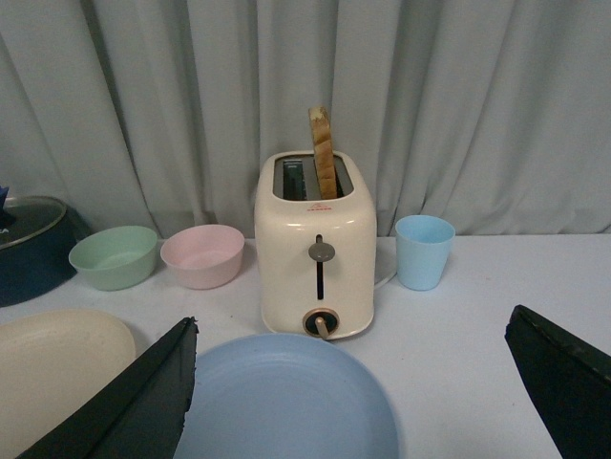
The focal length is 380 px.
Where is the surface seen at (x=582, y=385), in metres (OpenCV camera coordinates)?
(0.054, 0.029, 0.073)

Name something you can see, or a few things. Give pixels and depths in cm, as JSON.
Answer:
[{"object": "blue plate", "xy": [287, 403], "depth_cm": 36.4}, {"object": "cream toaster", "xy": [315, 249], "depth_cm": 35.4}]

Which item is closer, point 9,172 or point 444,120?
point 444,120

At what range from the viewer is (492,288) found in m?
0.520

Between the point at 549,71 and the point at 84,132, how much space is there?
622mm

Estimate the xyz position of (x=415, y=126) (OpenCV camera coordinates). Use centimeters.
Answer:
(15.2, -14.9, 52.5)

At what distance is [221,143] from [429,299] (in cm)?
35.4

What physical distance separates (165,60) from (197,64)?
3.7cm

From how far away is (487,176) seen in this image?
0.563 meters

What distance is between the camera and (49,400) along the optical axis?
374 mm

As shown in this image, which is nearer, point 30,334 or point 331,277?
point 331,277

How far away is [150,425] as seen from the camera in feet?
0.257

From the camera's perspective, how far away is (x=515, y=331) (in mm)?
95

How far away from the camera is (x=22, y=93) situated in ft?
1.633

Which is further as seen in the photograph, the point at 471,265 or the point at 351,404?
the point at 471,265

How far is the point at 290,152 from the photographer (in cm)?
53.7

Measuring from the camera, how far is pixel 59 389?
0.385 meters

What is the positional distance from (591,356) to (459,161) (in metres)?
0.510
